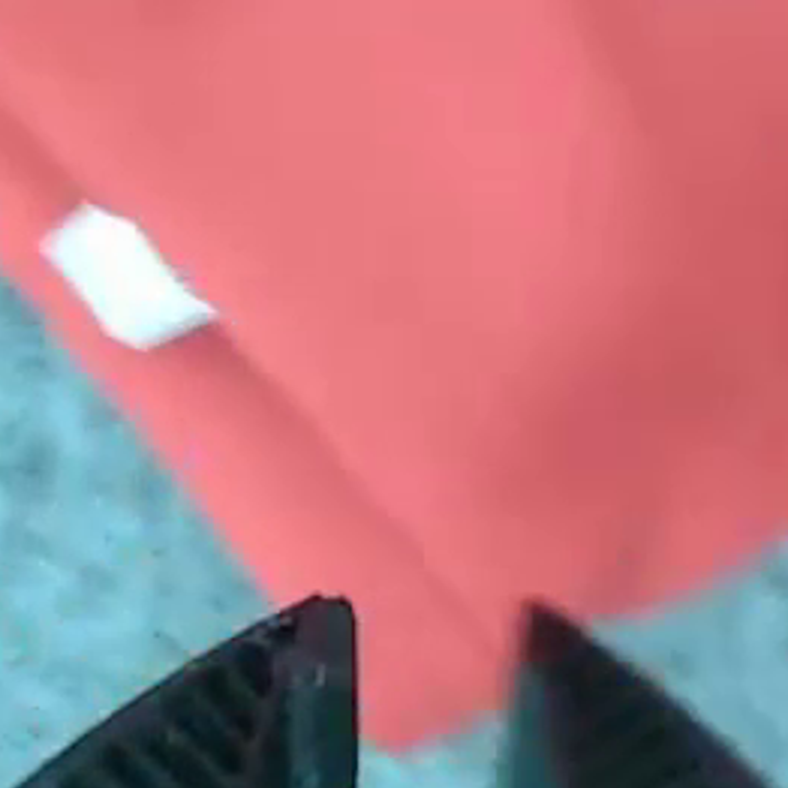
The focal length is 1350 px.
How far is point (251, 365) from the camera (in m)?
0.186
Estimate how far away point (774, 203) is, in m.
0.171
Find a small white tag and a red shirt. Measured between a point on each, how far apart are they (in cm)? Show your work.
Small white tag: pixel (124, 272), depth ~ 18.0 cm
Red shirt: pixel (455, 148), depth ~ 17.0 cm
Difference across the image ~ 4.6 cm
Depth difference = 18.0 - 17.0 = 1.0 cm
Distance = sqrt(difference across the image**2 + depth difference**2) = sqrt(4.6**2 + 1.0**2) = 4.7 cm
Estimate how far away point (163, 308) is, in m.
0.183
